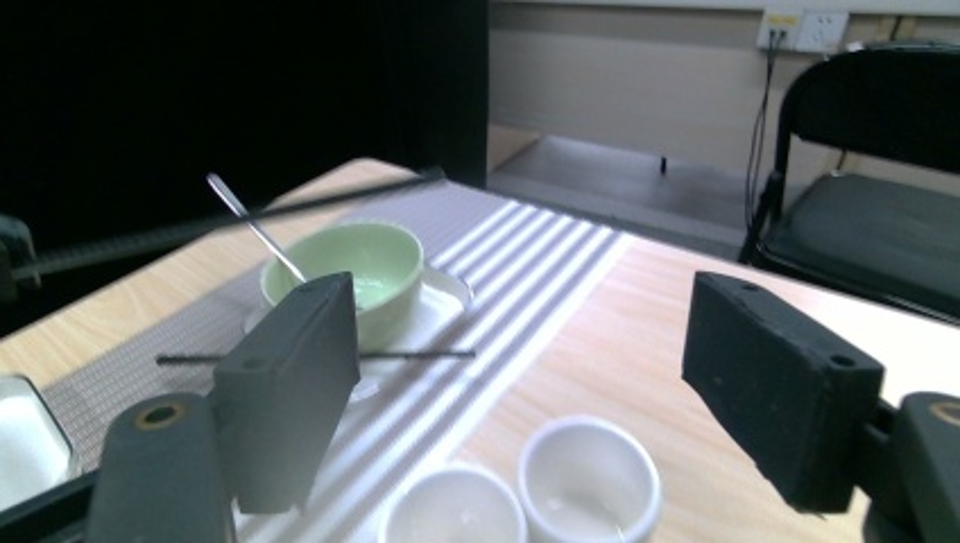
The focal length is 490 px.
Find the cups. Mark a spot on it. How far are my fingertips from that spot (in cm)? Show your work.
Where the fingertips would meet: pixel (517, 298), depth: about 11.2 cm
Cups: pixel (589, 476), depth: about 25.0 cm
Ahead = object depth - fingertip depth = 25.0 - 11.2 = 13.8 cm
Right of the fingertips: about 4.8 cm
Down from the fingertips: about 9.9 cm
Distance = sqrt(ahead^2 + right^2 + down^2) = sqrt(13.8^2 + 4.8^2 + 9.9^2) = 17.6 cm
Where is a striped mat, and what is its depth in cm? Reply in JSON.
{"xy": [533, 277], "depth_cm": 44.9}
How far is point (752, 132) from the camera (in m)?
1.34
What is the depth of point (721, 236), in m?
1.56
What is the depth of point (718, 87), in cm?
133.2
